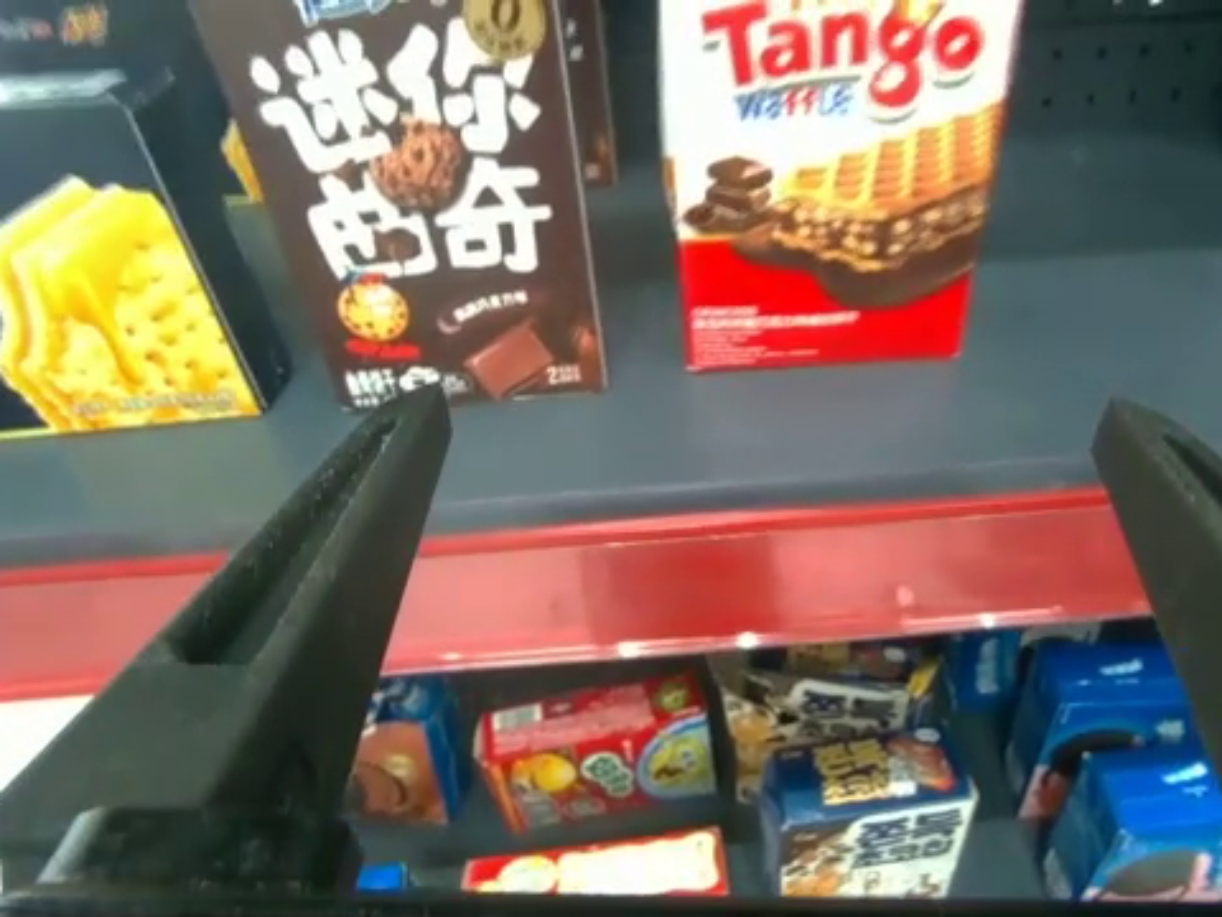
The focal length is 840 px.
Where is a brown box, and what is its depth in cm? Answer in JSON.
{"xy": [413, 189], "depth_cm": 23.7}
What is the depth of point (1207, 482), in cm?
10.7
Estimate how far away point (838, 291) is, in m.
0.28
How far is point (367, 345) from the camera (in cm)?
27.0
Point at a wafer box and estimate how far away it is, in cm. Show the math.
Location: (833, 166)
Edge pixels: (668, 185), (994, 185)
Span in pixels = 994 - 668 = 326 px
Physical span: about 10.1 cm
Depth = focal length * physical span / span in pixels = 840 * 10.1 / 326 = 26.0 cm
